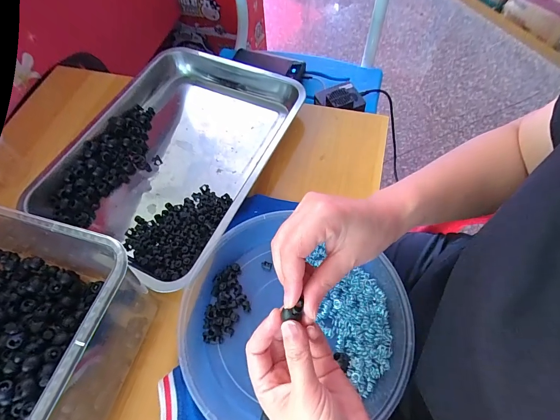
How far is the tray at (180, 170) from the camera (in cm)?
45.0
